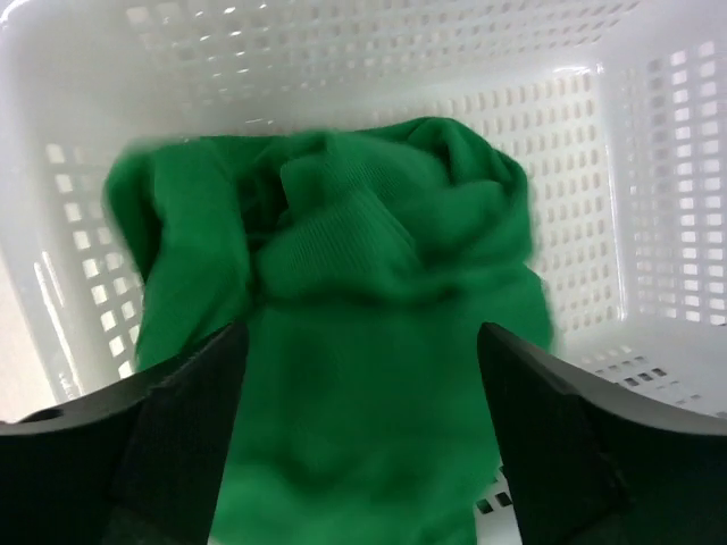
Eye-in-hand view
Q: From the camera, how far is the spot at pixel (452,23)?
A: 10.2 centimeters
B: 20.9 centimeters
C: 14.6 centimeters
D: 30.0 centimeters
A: B: 20.9 centimeters
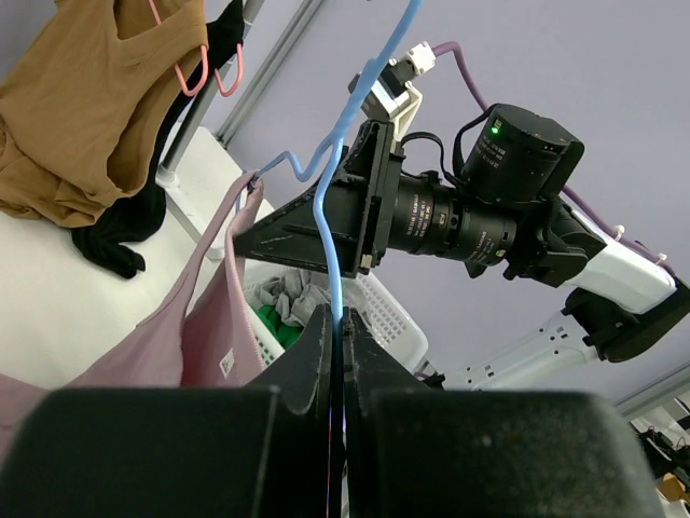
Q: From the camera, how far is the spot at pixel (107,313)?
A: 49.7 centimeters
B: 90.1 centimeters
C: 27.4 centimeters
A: A: 49.7 centimeters
